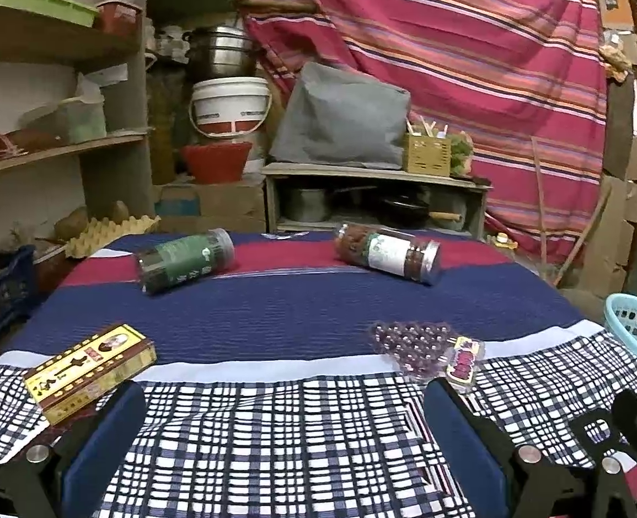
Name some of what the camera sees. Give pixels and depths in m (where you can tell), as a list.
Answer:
- white bucket [230,104]: 1.111 m
- low bench [370,179]
- green-labelled jar [183,261]: 0.399 m
- clear blister pack [428,352]
- white-labelled jar [386,254]: 0.438 m
- cloth-covered table [282,433]: 0.211 m

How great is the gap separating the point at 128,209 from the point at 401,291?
0.888 m

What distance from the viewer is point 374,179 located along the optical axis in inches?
46.66

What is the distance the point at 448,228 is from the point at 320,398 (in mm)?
1053

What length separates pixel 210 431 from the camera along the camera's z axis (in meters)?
0.203

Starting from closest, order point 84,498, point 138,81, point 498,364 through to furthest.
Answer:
point 84,498, point 498,364, point 138,81

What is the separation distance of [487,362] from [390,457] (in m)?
0.148

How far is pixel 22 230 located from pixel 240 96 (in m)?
0.851

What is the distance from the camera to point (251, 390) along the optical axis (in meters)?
0.249

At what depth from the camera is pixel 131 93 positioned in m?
0.814

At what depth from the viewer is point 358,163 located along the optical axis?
3.729 ft

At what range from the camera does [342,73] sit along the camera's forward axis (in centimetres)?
107.2

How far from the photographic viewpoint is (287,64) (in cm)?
128.2

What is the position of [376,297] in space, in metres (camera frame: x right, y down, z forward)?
(0.069, 0.044, 0.397)

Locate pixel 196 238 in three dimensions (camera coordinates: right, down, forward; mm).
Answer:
(-158, -29, 426)

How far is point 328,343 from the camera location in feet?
1.023

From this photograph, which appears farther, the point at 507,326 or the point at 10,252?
the point at 10,252

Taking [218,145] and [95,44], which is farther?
[218,145]
